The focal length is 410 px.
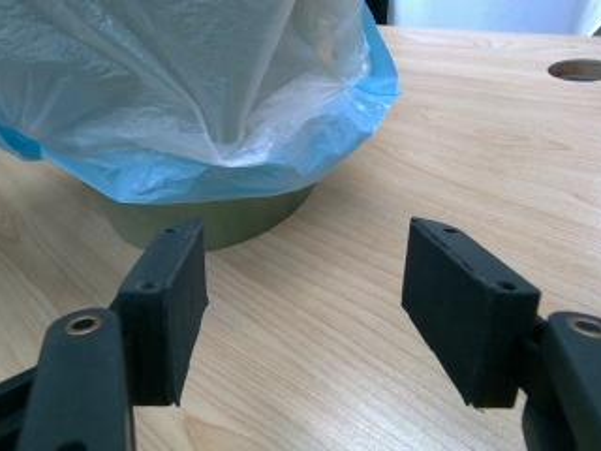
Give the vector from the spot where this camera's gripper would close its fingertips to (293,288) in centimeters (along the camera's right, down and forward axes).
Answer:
(-0.4, 2.7, 10.8)

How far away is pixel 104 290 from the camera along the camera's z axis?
0.778 ft

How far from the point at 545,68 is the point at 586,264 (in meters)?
0.25

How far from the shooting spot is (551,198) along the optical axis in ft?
0.81

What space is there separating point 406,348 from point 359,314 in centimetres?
2.7

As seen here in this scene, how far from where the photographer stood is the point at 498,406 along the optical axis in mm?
79

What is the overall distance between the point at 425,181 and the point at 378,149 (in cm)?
5.3

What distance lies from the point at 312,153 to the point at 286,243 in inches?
3.40

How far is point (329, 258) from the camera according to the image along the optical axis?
23.5 cm

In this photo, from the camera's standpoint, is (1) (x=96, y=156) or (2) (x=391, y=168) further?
(2) (x=391, y=168)

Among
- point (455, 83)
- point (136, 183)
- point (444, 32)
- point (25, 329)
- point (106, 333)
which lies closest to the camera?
point (106, 333)

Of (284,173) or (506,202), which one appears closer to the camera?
(284,173)

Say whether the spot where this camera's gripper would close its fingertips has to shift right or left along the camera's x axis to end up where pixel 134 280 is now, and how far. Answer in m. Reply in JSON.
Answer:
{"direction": "left", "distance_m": 0.030}

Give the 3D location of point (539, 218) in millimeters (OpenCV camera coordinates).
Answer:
(133, -4, 237)

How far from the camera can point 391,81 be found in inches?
9.29

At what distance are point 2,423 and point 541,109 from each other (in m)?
0.37

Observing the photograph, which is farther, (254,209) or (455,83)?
(455,83)

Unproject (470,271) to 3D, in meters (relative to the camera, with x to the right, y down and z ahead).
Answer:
(0.032, 0.009, 0.079)

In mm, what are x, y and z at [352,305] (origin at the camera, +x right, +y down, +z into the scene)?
(25, 40, 208)

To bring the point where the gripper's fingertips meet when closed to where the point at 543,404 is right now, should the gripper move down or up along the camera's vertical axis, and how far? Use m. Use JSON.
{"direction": "down", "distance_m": 0.022}

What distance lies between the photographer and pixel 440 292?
8.9cm

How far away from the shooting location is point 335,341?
7.60 inches

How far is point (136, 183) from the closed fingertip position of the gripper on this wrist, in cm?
8.2

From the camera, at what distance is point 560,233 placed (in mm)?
226

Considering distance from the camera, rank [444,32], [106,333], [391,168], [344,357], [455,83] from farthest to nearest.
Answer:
1. [444,32]
2. [455,83]
3. [391,168]
4. [344,357]
5. [106,333]

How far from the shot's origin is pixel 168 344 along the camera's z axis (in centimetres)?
7.1

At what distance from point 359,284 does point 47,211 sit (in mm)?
257
